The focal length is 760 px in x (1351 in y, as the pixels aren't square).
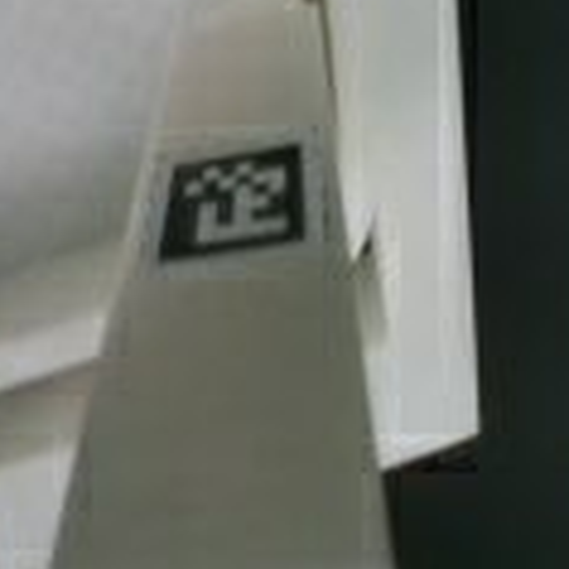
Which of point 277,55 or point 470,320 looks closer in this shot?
point 277,55

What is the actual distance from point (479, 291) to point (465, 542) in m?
0.047

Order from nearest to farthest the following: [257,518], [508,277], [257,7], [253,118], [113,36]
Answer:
[257,518]
[253,118]
[257,7]
[113,36]
[508,277]

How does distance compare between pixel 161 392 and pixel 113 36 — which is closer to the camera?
pixel 161 392

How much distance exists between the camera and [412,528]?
0.235m

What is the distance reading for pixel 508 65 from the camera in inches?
7.96

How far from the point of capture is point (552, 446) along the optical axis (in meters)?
0.232

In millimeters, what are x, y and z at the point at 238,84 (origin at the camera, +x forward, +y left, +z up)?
(141, 9, 21)

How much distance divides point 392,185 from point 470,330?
3.0 centimetres

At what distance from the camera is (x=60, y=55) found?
7.55 inches

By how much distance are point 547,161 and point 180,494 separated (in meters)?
0.157

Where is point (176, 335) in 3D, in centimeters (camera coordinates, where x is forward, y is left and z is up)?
(9.5, 1.4, -0.4)

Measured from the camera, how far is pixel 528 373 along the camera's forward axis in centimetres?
22.5

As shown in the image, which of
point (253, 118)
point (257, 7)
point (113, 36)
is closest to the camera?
point (253, 118)

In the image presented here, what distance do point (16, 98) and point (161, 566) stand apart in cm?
14.0

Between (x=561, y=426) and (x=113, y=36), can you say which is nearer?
(x=113, y=36)

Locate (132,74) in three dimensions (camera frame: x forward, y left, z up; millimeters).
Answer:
(194, 39, 31)

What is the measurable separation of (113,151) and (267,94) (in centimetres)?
7.5

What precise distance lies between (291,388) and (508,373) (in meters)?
0.153

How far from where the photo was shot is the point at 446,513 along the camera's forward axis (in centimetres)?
23.5

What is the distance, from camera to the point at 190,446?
0.083 meters

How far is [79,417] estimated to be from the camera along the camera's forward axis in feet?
0.635

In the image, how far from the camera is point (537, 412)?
9.00 inches
